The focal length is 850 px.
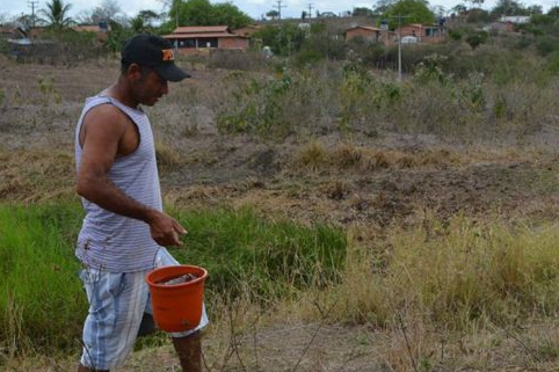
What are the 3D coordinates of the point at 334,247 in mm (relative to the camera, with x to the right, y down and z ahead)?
(442, 493, 6789)

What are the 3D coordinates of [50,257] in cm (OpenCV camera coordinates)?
(-164, 52, 605)

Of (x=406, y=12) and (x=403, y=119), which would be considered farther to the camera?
(x=406, y=12)

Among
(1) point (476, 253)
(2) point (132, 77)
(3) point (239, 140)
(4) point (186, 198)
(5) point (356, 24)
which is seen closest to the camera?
(2) point (132, 77)

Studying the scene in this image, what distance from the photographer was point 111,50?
39.7 metres

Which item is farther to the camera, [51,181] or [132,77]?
[51,181]

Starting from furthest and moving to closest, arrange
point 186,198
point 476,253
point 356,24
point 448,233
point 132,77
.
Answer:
point 356,24, point 186,198, point 448,233, point 476,253, point 132,77

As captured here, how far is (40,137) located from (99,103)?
1038cm

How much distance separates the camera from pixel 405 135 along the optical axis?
42.7 feet

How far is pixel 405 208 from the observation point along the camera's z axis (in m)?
8.53

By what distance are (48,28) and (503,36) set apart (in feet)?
94.2

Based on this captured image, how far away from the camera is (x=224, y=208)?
25.8 feet

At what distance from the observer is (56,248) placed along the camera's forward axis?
6.36 metres

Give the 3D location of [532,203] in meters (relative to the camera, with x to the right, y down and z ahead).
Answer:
(2.55, 0.18, 8.56)

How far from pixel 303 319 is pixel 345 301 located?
271 mm

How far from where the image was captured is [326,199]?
29.5ft

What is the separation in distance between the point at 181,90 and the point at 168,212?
10.9 meters

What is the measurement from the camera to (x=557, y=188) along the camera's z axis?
9.36m

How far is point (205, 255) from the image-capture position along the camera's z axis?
6464mm

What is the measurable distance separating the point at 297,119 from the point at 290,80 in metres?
1.05

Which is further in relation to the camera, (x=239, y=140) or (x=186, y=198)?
(x=239, y=140)

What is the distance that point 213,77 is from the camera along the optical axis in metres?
28.3

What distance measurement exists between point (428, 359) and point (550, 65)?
24.5 meters
